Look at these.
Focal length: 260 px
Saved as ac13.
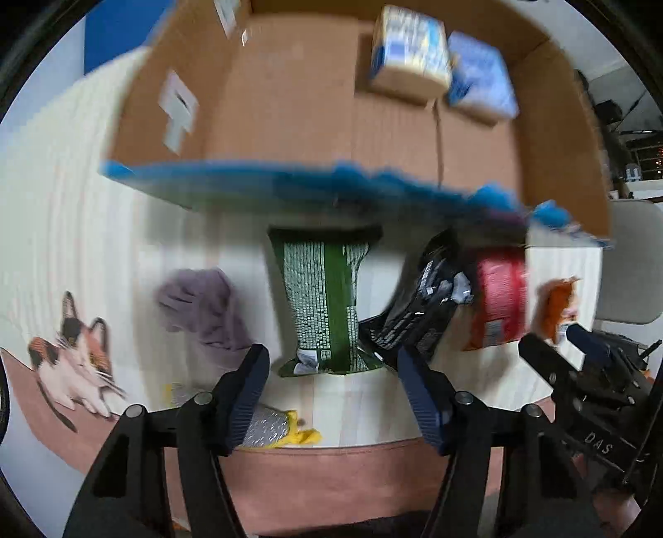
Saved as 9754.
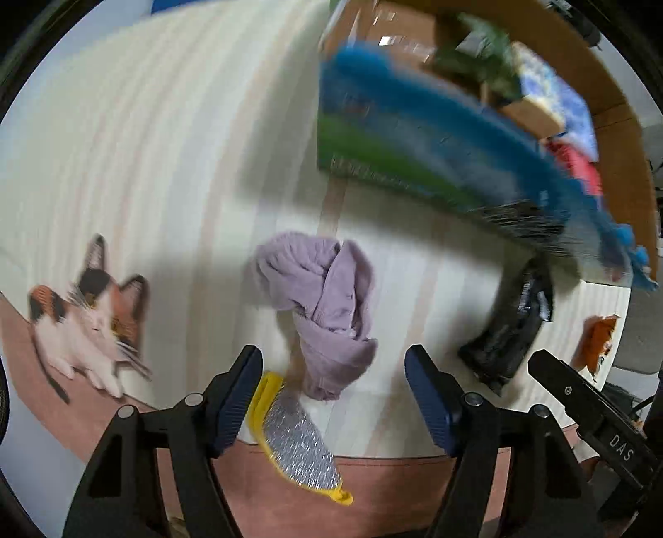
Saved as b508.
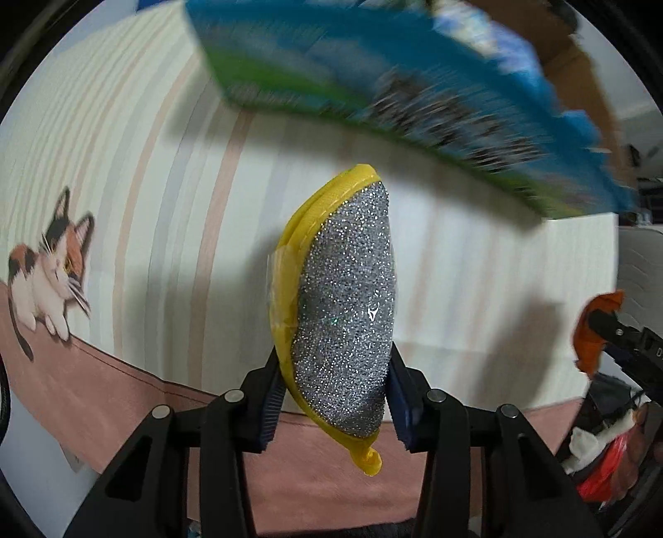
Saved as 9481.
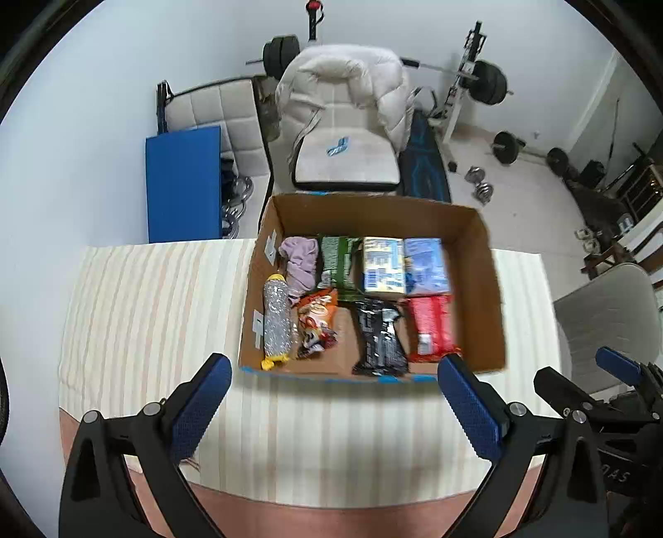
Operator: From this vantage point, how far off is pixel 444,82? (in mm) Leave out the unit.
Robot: 1319
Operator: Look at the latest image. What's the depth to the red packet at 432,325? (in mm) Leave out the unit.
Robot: 351
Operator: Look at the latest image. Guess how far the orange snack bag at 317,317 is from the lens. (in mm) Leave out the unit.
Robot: 344
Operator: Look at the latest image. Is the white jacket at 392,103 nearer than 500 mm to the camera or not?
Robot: no
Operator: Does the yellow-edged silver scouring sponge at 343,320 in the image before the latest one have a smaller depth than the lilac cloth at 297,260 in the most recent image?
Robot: yes
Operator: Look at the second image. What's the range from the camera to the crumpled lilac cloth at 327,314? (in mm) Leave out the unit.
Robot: 147
